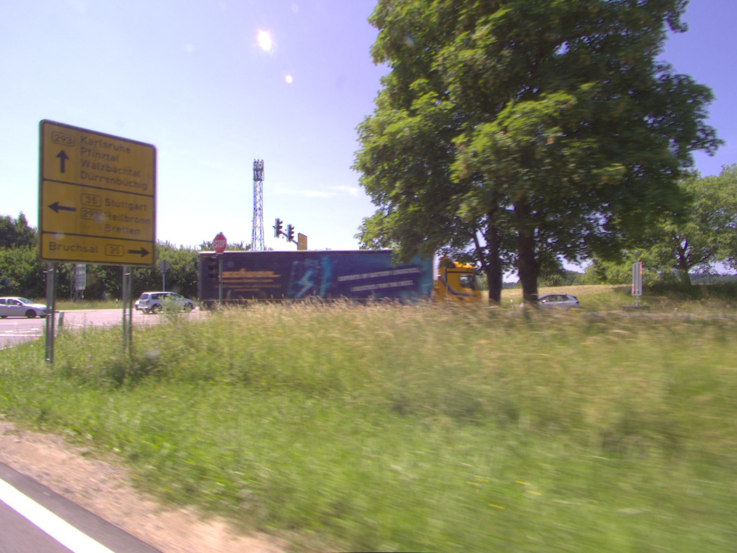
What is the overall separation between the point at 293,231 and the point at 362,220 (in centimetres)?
1625

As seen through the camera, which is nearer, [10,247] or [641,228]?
[641,228]

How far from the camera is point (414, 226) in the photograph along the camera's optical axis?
14.2 m

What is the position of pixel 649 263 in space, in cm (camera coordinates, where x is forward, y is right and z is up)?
(4131, 2610, 111)

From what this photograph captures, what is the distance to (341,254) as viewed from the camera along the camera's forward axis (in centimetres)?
2601

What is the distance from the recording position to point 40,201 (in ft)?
27.3

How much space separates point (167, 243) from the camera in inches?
3056

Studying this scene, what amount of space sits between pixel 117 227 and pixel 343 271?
56.4 feet

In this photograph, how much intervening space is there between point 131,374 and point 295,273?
18836 millimetres

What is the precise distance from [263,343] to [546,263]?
1075 cm

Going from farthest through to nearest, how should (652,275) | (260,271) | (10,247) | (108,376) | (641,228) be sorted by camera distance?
(10,247) → (652,275) → (260,271) → (641,228) → (108,376)

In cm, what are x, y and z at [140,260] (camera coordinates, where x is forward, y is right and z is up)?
(945, -469, 31)

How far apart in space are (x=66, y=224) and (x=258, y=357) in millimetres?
4447

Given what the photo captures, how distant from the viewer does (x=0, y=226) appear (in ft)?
211

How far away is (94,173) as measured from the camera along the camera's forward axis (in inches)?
354

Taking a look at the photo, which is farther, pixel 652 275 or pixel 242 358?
pixel 652 275

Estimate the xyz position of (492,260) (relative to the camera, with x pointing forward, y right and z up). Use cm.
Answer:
(1731, 480, 59)

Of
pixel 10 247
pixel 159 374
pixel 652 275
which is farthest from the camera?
pixel 10 247

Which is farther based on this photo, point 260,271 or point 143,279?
point 143,279

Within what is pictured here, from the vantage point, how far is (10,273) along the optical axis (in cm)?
5773

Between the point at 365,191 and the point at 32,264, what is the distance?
59538mm

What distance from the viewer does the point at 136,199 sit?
9.47 metres

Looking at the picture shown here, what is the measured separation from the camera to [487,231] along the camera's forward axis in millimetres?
19856
